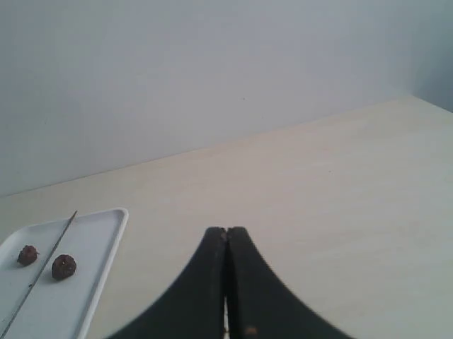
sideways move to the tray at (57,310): 18.2 centimeters left
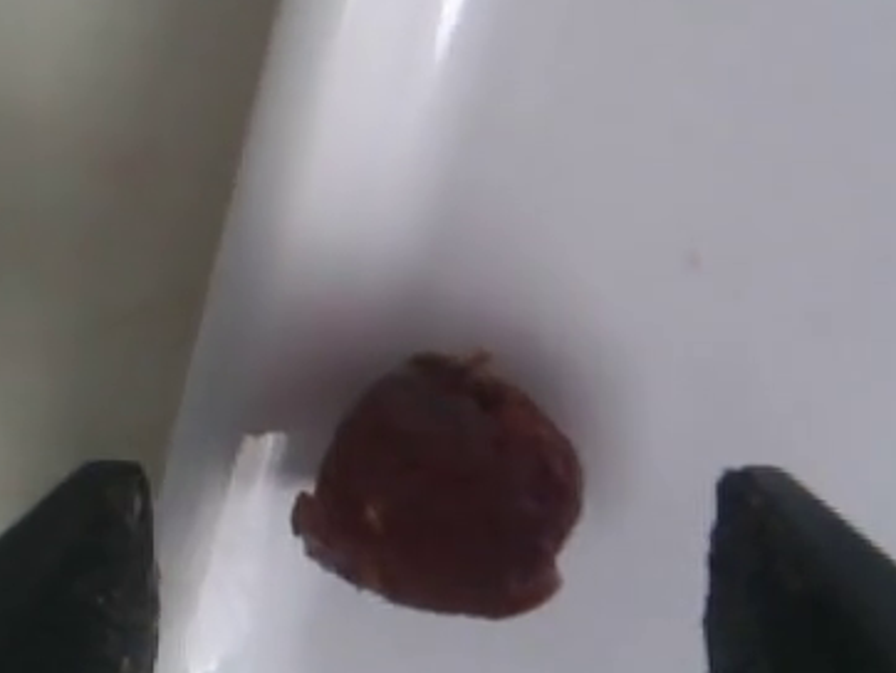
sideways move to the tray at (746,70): 3.3 centimeters right
